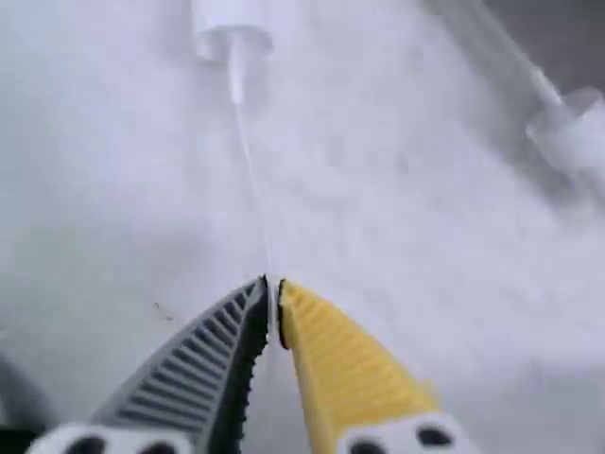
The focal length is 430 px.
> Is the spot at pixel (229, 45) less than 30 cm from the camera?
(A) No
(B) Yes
(B) Yes
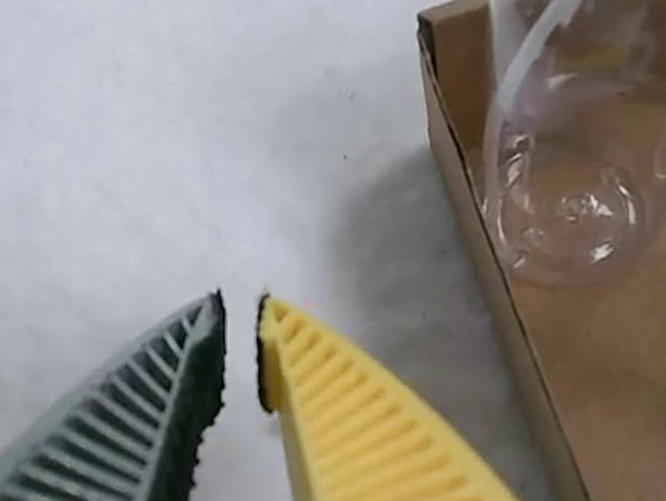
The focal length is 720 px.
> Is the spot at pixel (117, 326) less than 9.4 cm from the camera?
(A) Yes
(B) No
(B) No
